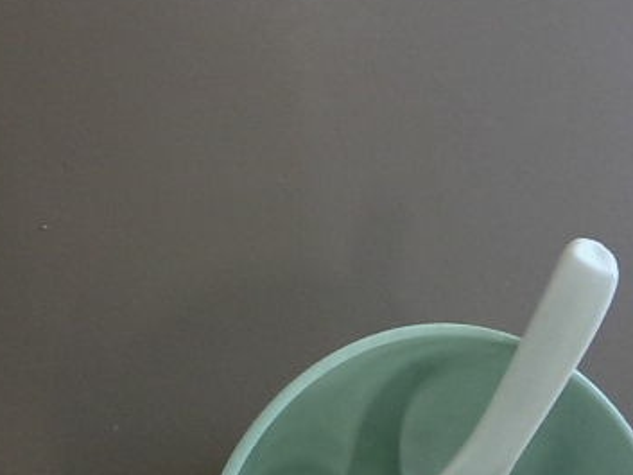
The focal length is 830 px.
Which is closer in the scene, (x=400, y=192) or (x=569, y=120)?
(x=400, y=192)

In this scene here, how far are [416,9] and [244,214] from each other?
0.336ft

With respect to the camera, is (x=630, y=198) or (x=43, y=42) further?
(x=630, y=198)

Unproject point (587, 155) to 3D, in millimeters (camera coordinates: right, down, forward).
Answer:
(103, -31, 311)

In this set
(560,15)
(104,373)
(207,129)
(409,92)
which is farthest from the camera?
(560,15)

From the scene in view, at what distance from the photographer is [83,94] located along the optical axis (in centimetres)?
26.5

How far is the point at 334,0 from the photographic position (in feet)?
0.970

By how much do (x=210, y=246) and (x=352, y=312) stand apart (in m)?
0.051

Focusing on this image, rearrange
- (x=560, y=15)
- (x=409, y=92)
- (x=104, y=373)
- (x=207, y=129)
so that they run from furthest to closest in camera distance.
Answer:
(x=560, y=15), (x=409, y=92), (x=207, y=129), (x=104, y=373)

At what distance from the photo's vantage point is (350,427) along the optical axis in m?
0.245

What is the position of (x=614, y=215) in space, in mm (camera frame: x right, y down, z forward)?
(113, -8, 309)

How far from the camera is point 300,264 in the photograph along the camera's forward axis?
0.273m

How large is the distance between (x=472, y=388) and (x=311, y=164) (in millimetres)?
92

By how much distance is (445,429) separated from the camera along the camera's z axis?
25.0 cm

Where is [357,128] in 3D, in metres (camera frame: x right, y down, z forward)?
(0.014, -0.038, 0.288)

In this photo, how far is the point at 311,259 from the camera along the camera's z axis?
27.4cm

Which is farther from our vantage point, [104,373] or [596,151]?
[596,151]

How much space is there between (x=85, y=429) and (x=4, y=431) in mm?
21

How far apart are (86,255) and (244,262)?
0.047m

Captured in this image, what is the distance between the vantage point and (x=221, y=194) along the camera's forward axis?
0.887ft

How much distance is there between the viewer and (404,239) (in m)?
0.284

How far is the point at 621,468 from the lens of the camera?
234 millimetres

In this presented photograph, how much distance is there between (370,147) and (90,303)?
105mm
